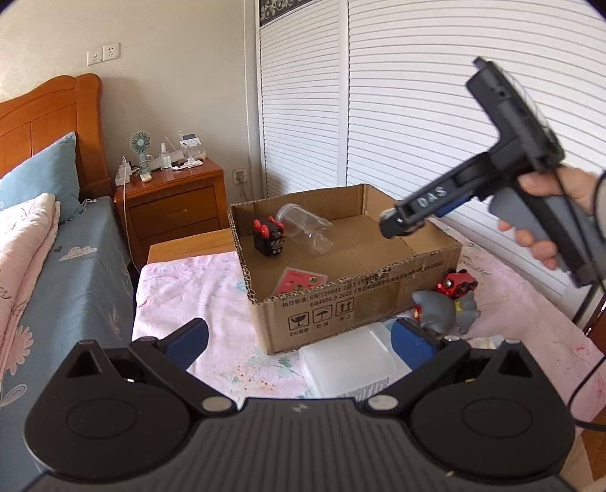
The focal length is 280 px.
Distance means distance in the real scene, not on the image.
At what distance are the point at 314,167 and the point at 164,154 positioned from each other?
0.696 meters

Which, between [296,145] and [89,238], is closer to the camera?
[89,238]

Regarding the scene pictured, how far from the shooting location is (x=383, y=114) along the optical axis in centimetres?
68.7

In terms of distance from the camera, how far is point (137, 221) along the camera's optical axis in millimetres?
1014

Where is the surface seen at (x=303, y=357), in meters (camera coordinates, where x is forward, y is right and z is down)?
(0.239, 0.004, 0.092)

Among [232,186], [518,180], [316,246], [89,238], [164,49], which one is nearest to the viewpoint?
[518,180]

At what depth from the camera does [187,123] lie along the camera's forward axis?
1.285m

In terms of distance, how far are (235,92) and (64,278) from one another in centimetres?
127.1

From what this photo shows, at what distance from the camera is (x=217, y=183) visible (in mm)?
1135

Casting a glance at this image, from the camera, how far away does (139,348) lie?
0.082 meters

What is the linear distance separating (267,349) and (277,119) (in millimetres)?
1261

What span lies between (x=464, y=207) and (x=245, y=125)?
129.0cm

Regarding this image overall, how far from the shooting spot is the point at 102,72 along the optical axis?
0.894 metres

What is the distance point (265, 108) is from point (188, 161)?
501mm

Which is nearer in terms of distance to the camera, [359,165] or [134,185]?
[359,165]

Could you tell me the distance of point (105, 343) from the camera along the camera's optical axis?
1.542 feet

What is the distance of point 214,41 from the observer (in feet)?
3.685

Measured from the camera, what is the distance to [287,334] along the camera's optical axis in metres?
0.263

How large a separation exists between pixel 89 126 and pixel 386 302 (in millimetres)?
1317

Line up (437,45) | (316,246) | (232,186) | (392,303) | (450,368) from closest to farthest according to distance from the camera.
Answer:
(450,368)
(392,303)
(316,246)
(437,45)
(232,186)

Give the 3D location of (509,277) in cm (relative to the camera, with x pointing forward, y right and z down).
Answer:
(34.9, 33.0, 3.6)

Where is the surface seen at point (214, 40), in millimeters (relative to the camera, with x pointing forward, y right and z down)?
(1120, -441, -1128)

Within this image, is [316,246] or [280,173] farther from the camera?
[280,173]
